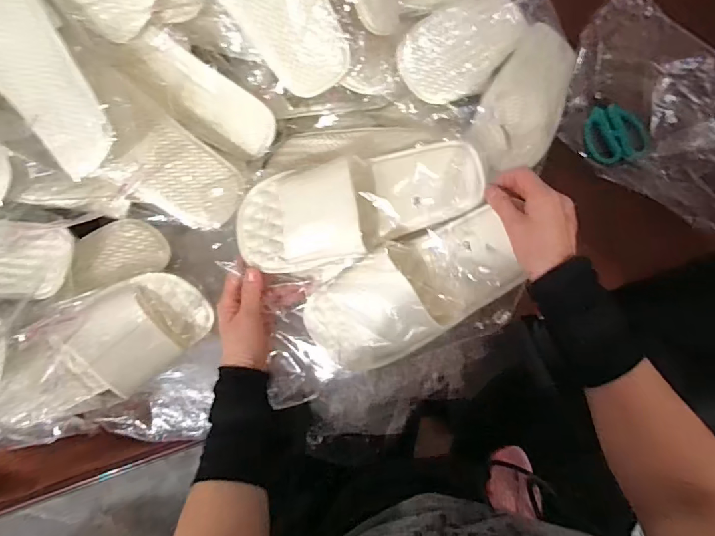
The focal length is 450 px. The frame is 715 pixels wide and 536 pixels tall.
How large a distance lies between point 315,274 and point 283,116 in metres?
0.20

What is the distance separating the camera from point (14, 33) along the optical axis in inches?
17.68

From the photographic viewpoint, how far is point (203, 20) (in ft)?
1.65

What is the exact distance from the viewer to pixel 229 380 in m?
0.49

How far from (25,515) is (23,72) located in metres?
1.20

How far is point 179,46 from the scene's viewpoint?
49.9cm

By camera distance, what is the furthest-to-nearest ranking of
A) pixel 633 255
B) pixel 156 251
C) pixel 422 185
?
pixel 633 255 > pixel 156 251 > pixel 422 185

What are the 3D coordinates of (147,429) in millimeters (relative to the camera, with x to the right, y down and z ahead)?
(-232, 178, 509)

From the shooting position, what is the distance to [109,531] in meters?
1.22

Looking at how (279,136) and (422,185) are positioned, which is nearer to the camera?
(422,185)

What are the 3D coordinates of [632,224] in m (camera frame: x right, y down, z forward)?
(0.388, -0.062, 0.620)

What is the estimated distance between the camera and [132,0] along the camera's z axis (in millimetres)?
472

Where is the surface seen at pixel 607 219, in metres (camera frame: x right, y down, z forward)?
(0.360, -0.069, 0.633)

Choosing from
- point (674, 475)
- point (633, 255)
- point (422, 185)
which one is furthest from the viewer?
point (633, 255)

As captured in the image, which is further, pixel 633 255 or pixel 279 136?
pixel 633 255

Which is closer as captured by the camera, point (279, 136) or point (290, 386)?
point (290, 386)

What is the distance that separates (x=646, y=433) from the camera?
357 mm

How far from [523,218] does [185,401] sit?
0.42m

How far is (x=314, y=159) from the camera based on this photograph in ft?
1.78

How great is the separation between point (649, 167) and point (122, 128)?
656mm

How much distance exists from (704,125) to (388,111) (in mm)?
406

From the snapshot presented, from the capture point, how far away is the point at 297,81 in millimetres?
500

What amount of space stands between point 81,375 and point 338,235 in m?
0.33
